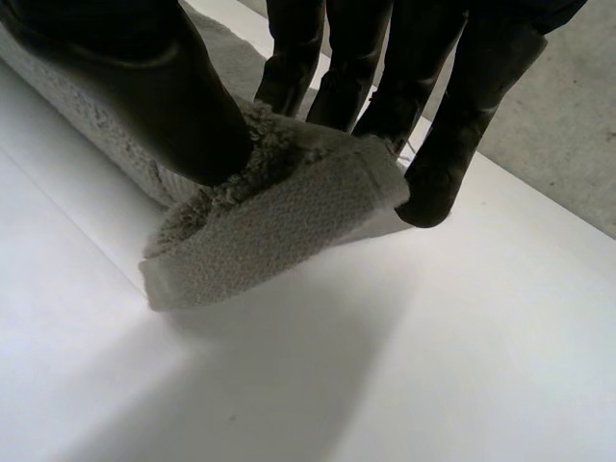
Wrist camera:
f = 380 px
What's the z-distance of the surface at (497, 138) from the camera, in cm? 55.3 centimetres.
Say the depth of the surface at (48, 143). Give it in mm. 198 millimetres.
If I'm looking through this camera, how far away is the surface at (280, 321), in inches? 7.1 inches.
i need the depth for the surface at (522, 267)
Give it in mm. 320 millimetres.
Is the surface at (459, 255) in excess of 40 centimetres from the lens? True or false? False.
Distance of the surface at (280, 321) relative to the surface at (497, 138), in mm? 506 millimetres.
